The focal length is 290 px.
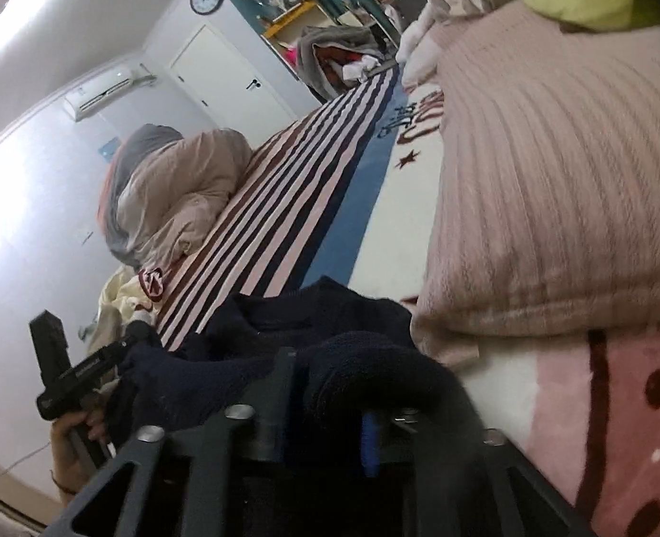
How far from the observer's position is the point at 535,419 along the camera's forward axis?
0.096 m

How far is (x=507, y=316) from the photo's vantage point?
0.385ft

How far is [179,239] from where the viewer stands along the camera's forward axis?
74.9 centimetres

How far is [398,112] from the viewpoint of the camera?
1.751 feet

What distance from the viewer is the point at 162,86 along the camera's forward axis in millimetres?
2642

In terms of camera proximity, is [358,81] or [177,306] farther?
[358,81]

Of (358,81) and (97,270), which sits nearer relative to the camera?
(358,81)

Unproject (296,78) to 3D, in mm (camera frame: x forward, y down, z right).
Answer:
(2599, -1996, -332)

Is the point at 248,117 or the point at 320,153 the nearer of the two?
the point at 320,153

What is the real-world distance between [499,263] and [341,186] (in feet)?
1.157

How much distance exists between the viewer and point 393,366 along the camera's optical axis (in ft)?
0.286

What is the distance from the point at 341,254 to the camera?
0.308 m

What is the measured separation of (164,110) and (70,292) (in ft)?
7.449

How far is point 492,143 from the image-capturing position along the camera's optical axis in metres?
0.128

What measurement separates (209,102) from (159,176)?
2.995 m

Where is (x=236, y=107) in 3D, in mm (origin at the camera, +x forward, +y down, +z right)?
(3002, -1935, -1095)

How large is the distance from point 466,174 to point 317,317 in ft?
0.508
